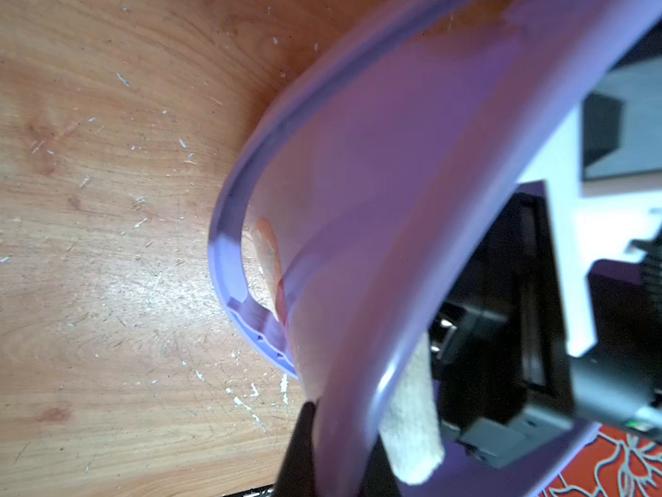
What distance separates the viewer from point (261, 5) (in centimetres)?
18.2

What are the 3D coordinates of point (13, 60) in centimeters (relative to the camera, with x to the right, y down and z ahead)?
(-14.8, -8.2, 14.7)

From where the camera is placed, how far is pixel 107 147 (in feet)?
0.575

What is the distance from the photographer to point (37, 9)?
144 millimetres

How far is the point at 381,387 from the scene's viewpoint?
61mm

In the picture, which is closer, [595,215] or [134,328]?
[595,215]

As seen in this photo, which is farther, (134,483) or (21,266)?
(134,483)

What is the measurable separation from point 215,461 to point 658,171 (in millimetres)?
358

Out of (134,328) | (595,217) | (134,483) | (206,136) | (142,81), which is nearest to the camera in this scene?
(595,217)

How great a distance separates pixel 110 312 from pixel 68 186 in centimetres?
7.9

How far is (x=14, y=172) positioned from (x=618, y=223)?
25.4 cm

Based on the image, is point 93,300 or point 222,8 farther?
point 93,300

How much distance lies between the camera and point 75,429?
0.228 m

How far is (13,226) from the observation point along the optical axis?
0.558 feet

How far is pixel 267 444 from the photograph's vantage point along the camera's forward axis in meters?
0.325

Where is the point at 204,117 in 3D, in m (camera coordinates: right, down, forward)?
(-0.076, -0.075, 0.190)

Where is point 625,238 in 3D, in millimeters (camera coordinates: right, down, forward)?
(84, -3, 89)

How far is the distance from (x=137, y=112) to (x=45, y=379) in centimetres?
17.0

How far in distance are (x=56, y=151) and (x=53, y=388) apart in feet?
0.477

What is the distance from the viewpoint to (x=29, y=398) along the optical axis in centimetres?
20.7

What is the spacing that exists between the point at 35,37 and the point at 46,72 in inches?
0.53

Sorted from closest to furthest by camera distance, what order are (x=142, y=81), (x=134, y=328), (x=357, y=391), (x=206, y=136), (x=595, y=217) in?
1. (x=357, y=391)
2. (x=595, y=217)
3. (x=142, y=81)
4. (x=206, y=136)
5. (x=134, y=328)

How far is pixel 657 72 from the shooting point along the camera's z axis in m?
0.062
